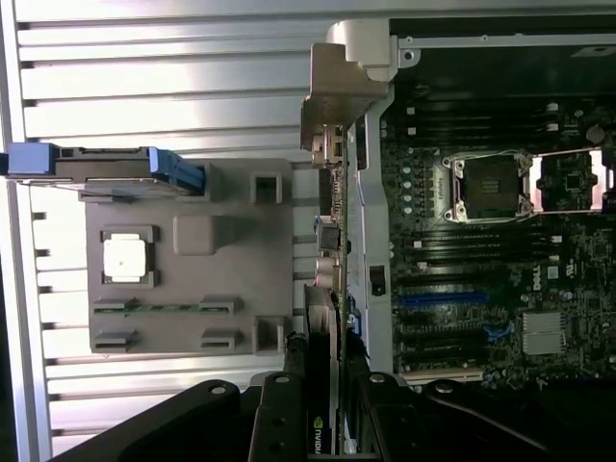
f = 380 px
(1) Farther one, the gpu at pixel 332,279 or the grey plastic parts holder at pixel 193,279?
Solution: The grey plastic parts holder
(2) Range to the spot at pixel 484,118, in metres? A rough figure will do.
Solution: 0.39 m
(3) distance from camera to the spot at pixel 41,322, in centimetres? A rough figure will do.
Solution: 41 cm
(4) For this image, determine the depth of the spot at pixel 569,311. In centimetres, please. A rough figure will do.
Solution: 41 cm
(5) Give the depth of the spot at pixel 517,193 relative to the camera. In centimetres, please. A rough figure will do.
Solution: 40 cm
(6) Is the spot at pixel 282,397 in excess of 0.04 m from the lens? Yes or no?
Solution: Yes
